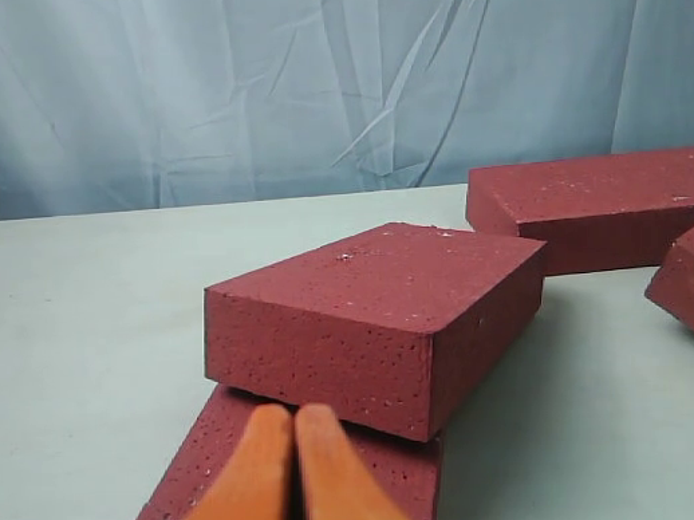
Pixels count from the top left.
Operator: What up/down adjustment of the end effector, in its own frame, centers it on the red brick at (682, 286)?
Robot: It's 79 mm down.
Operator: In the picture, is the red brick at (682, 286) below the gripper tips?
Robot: No.
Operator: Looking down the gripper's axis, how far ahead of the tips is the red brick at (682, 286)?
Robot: About 294 mm, forward only.
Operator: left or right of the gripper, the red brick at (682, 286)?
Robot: Right!
